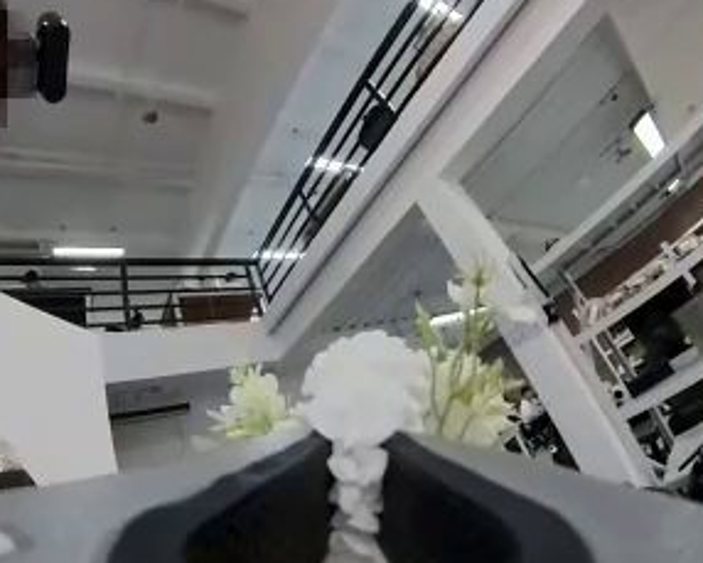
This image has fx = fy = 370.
(1) Which is closest to the camera between pixel (x=163, y=205) and pixel (x=566, y=38)?
Solution: pixel (x=566, y=38)
(2) From this vantage point, how far off is pixel (x=650, y=475)? (in m)
Solution: approximately 1.36 metres
(3) is pixel (x=527, y=357) behind pixel (x=175, y=355) depth-wise
Reply YES or NO.
Solution: NO
(4) Range to pixel (x=374, y=234)? (in m)
Solution: approximately 2.61 metres
(5) Depth to pixel (x=79, y=23), please. (in m)
Solution: approximately 3.30 metres
